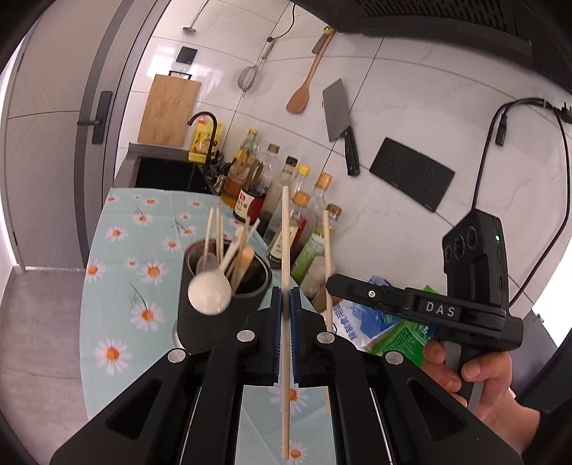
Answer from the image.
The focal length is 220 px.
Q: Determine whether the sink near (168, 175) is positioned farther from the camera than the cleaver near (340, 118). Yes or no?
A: yes
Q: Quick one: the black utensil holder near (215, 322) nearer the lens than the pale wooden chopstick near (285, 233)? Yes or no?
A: no
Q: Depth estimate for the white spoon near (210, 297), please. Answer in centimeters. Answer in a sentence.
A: The white spoon near (210, 297) is at a depth of 19.3 centimeters.
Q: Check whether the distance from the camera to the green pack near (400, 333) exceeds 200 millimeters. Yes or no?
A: yes
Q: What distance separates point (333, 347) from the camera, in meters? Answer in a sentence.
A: In this image, the depth of point (333, 347) is roughly 0.073 meters.
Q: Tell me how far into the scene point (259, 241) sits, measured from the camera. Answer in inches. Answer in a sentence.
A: The distance between the lens and point (259, 241) is 25.0 inches.
